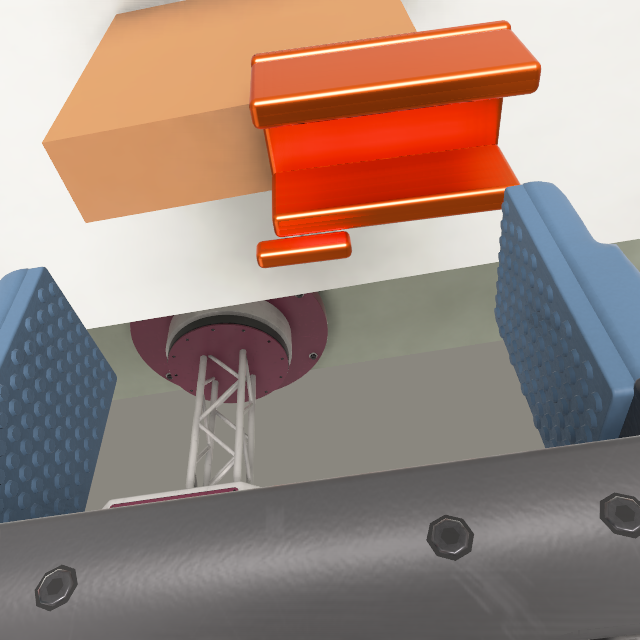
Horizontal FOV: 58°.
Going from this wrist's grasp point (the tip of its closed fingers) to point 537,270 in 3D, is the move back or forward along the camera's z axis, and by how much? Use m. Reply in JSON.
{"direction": "back", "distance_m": 0.029}

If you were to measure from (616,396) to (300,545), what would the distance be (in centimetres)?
4.7

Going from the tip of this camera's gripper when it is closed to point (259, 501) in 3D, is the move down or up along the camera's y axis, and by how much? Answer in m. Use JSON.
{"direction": "down", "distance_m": 0.027}

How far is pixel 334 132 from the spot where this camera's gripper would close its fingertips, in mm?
67

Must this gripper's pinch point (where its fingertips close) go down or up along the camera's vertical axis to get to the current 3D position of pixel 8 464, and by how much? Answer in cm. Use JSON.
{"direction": "down", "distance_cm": 3.1}

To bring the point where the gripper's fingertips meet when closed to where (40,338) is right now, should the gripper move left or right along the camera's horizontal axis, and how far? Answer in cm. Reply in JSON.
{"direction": "left", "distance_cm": 4.7}

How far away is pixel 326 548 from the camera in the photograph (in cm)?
6.2

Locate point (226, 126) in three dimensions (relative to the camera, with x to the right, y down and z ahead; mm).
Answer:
(-28, -59, 176)

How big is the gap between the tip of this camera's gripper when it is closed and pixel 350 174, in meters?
0.061

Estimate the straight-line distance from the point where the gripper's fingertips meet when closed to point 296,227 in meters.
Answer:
0.042

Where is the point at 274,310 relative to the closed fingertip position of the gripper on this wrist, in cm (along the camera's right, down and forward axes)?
(-11.6, -2.0, 144.5)

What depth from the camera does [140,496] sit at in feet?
3.740

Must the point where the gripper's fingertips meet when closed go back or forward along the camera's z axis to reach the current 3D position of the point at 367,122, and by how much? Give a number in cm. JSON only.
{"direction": "forward", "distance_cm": 4.1}

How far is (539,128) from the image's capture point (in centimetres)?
31.3

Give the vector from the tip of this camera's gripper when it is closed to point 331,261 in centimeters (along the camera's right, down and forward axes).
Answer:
(1.5, -3.1, 23.8)

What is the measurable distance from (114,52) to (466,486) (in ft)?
0.732

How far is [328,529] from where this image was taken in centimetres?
6.3

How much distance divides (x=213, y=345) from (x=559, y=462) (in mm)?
1486

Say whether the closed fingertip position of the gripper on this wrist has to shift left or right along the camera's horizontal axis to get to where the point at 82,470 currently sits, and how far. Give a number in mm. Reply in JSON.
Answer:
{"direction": "left", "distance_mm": 43}

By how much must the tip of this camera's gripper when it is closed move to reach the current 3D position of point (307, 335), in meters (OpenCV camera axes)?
(-0.029, 0.051, 1.546)
